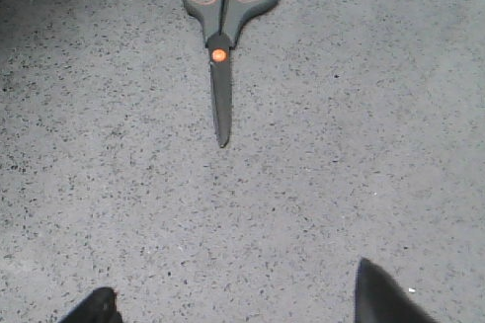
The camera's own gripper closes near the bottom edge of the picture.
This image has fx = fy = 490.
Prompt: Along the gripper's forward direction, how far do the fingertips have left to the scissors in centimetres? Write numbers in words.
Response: thirty-one centimetres

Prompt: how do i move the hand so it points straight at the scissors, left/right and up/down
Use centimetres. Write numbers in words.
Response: left one centimetre, up six centimetres

